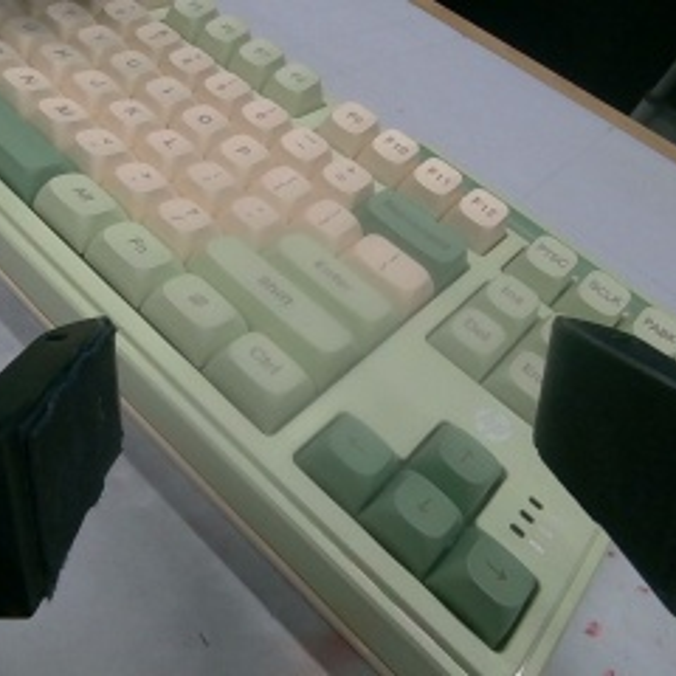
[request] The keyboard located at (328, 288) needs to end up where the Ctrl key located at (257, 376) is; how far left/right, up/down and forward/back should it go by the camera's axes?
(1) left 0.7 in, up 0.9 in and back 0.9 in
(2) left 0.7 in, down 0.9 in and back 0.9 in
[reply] 2
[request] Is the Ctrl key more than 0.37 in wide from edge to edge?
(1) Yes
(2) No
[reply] 1
